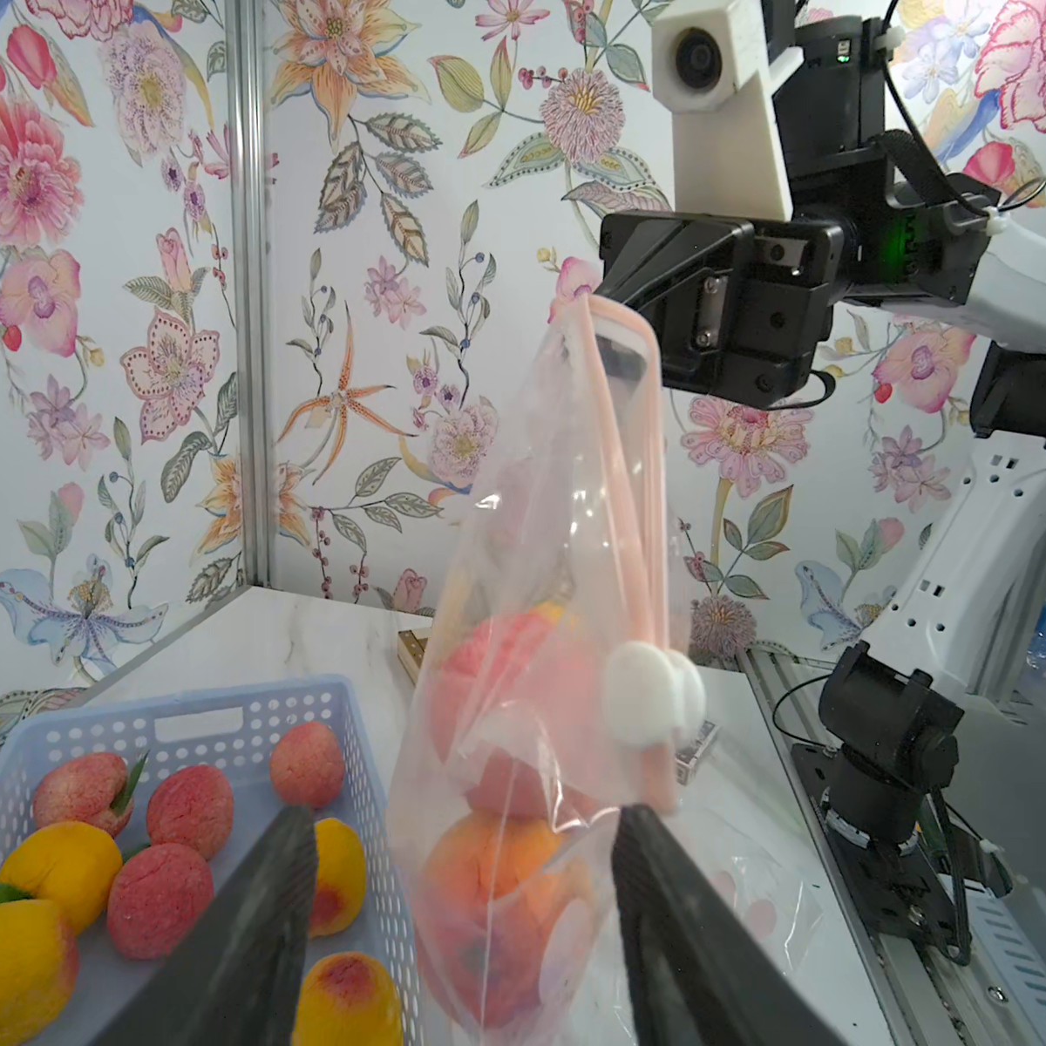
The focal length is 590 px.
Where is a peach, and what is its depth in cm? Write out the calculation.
Position in the image: (191, 808)
Edges: (153, 794), (233, 820)
Size in pixels = √((233 − 153)² + (820 − 794)²) = 84 px
Physical size ≈ 5.8 cm
Depth = focal length × physical size / size in pixels = 590 × 5.8 / 84 = 40.7 cm
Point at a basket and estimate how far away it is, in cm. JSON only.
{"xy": [220, 728], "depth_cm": 48.6}
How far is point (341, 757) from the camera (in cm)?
48.6
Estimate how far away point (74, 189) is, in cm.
59.2
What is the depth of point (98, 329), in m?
0.636
